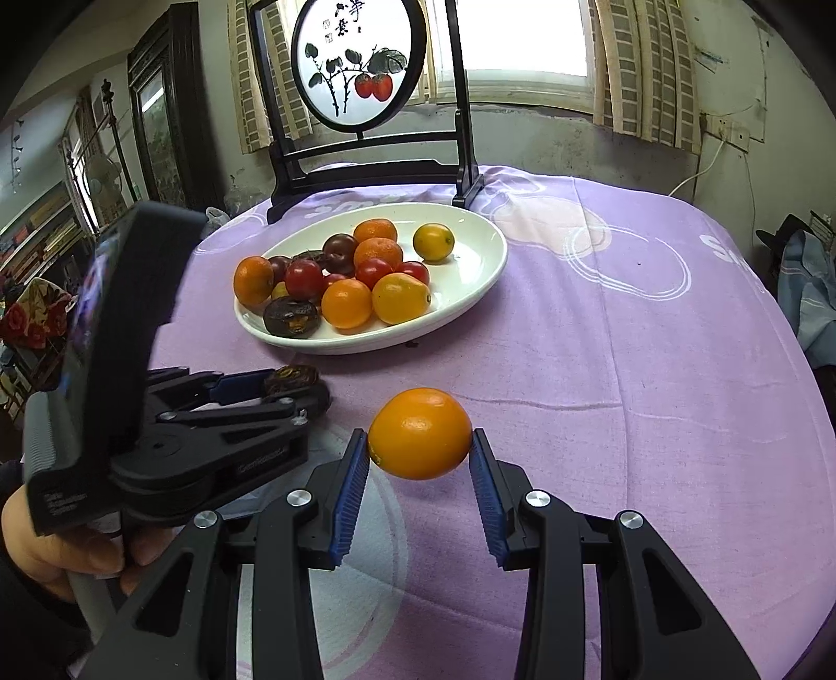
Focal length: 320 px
To swap the dark fruit @ <288, 317> and the orange fruit @ <419, 435>, which way should someone at the camera slide the dark fruit @ <288, 317>, right or left?
[A] left
[B] right
[B] right
Consider two claims. First: the dark fruit @ <288, 317> is farther from the lens than the orange fruit @ <419, 435>. Second: the orange fruit @ <419, 435> is farther from the lens than the dark fruit @ <288, 317>. Which one is wrong, the second claim or the first claim?
[A] the first claim
[B] the second claim
[B] the second claim
In a depth map where nearer surfaces are rendered brighter, which of the orange fruit @ <419, 435> or the dark fruit @ <288, 317> would appear brighter?
[A] the dark fruit
[B] the orange fruit
[B] the orange fruit
If the photo were flipped upside down, which of the orange fruit @ <419, 435> or the dark fruit @ <288, 317> would end up nearer the bottom edge?
[A] the orange fruit
[B] the dark fruit
[B] the dark fruit
